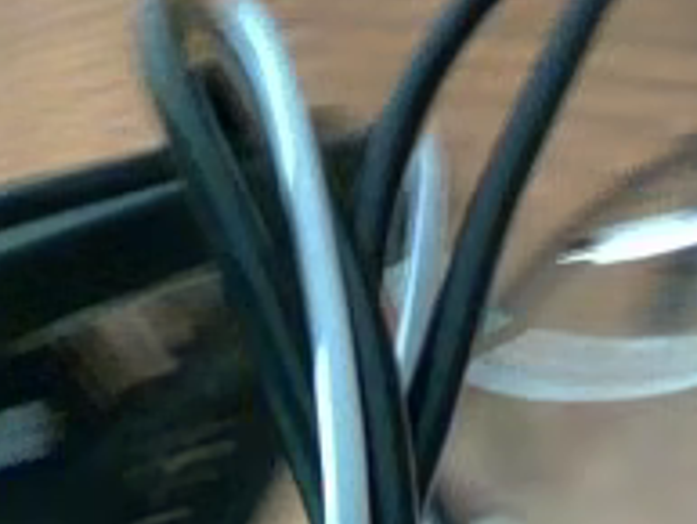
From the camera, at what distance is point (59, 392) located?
0.457 ft

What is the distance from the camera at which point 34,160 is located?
0.68 m

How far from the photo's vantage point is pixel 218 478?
0.492 feet

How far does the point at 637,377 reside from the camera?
306mm

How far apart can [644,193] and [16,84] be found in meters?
0.47

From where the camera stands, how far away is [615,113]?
0.951 ft

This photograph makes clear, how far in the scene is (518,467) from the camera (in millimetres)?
360

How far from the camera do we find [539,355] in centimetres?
33.9

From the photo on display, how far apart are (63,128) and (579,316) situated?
382mm

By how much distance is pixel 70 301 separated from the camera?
14.1 centimetres

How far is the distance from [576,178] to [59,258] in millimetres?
192

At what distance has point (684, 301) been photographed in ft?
0.94

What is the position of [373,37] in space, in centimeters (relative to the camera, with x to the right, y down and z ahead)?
(0.8, -7.0, 36.8)

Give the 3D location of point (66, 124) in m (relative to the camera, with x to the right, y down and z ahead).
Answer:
(-0.149, -0.072, 0.618)

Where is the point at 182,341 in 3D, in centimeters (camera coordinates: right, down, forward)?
(-2.1, 1.0, 15.0)
